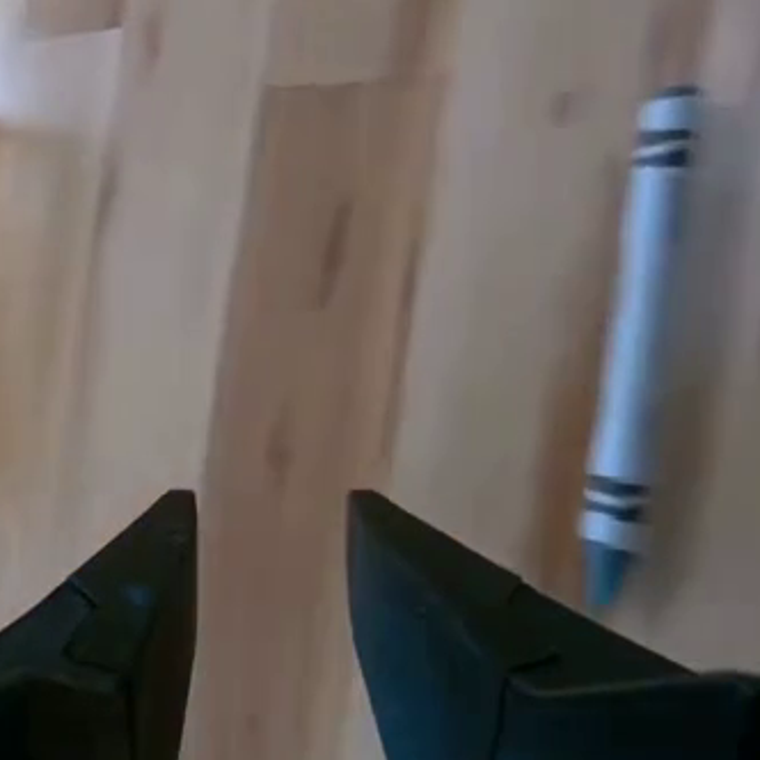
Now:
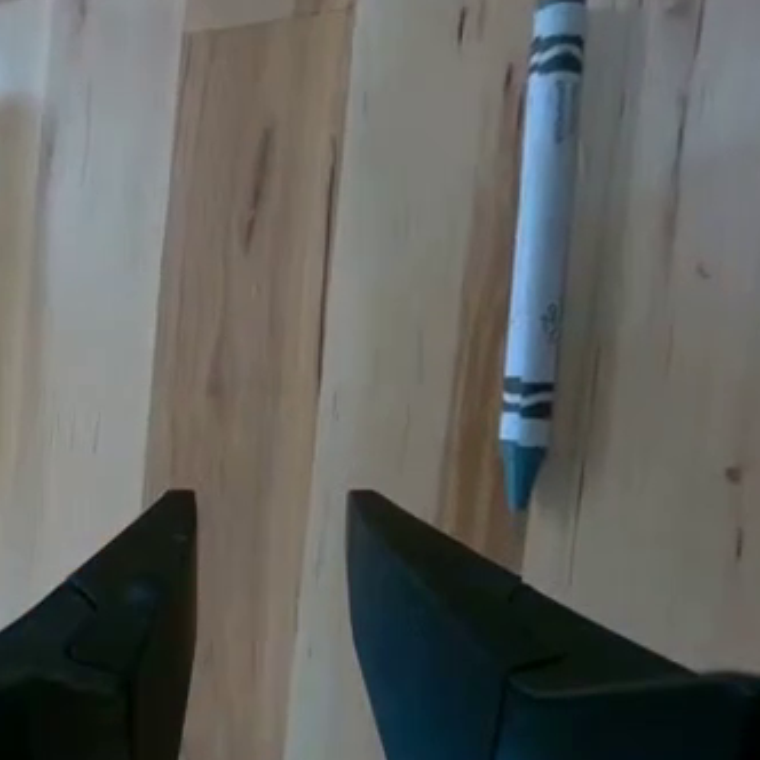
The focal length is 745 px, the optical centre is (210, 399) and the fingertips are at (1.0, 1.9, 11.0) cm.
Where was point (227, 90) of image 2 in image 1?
[305, 148]
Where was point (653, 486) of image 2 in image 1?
[747, 601]
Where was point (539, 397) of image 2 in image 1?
[630, 500]
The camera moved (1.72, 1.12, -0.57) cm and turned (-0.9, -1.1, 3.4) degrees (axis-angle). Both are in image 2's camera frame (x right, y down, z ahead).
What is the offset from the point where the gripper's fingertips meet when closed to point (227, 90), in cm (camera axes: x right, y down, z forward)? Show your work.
In image 1: (305, 148)
Lens distortion: small
Corrected for the turn = (305, 148) rotated by (0.9, 1.1, -3.4) degrees = (305, 129)
Shift in x = 305 - 227 = 78 px
Pixels from centre = 305 - 210 = 95 px
Depth = (focal length × move right - pixels from centre × move ahead) / shift = (745 × 1.72 - 95 × (-0.57)) / 78 = (1281.4 - (-54.15)) / 78 = 1335.55 / 78 = 17.1 cm
Right of the camera = (x - centre x) × depth / focal length = (227 - 210) × 17.1 / 745 = 0.4 cm
Down from the camera = (y - centre y) × depth / focal length = (90 - 399) × 17.1 / 745 = -7.1 cm
From the fingertips = (right, down, depth) - fingertips = (0.4, -7.1, 17.1) - (1.0, 1.9, 11.0) = (-0.6, -9.0, 6.1) cm
If I closed now, would that point be between the fingertips? no
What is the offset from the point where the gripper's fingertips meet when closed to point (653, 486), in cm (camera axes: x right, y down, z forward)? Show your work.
In image 1: (747, 601)
Lens distortion: small
Corrected for the turn = (747, 601) rotated by (0.9, 1.1, -3.4) degrees = (778, 558)
Shift in x = 778 - 653 = 125 px
Pixels from centre = 778 - 210 = 568 px
Depth = (focal length × move right - pixels from centre × move ahead) / shift = (745 × 1.72 - 568 × (-0.57)) / 125 = (1281.4 - (-323.76)) / 125 = 1605.16 / 125 = 12.8 cm
Right of the camera = (x - centre x) × depth / focal length = (653 - 210) × 12.8 / 745 = 7.6 cm
Down from the camera = (y - centre y) × depth / focal length = (486 - 399) × 12.8 / 745 = 1.5 cm
From the fingertips = (right, down, depth) - fingertips = (7.6, 1.5, 12.8) - (1.0, 1.9, 11.0) = (6.6, -0.4, 1.8) cm
If I closed now, would that point be between the fingertips? no
